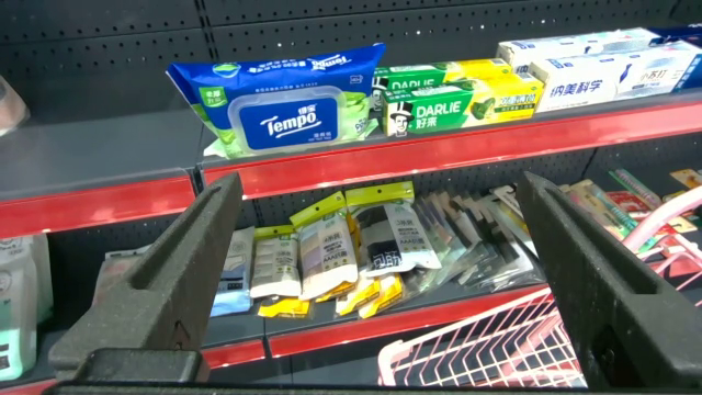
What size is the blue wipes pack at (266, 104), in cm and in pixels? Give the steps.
Actual size: about 18.2 cm
Edge pixels: (195, 111), (369, 94)
Size in pixels = sqrt((369 - 195)^2 + (111 - 94)^2) = 175 px
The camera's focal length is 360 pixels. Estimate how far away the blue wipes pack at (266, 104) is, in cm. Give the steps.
Depth = focal length * actual size / size in pixels = 360 * 18.2 / 175 = 37.4 cm
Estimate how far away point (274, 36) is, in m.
0.60
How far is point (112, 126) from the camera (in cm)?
46.7
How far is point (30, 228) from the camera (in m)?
0.39
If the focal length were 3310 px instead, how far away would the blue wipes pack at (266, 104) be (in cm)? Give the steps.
Depth = focal length * actual size / size in pixels = 3310 * 18.2 / 175 = 344.2 cm
